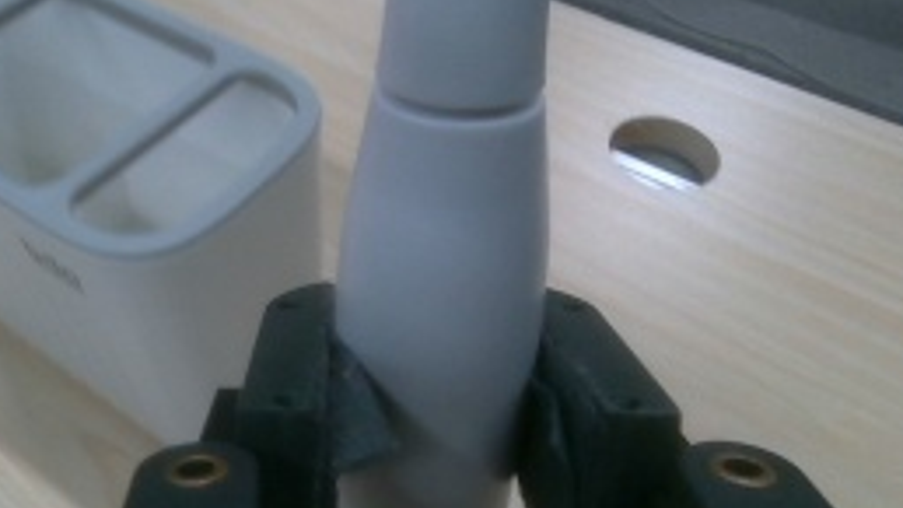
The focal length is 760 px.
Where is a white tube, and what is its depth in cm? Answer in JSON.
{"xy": [449, 211], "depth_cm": 7.6}
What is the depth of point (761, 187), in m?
0.341
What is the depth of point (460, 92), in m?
0.072
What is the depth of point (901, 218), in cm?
33.0
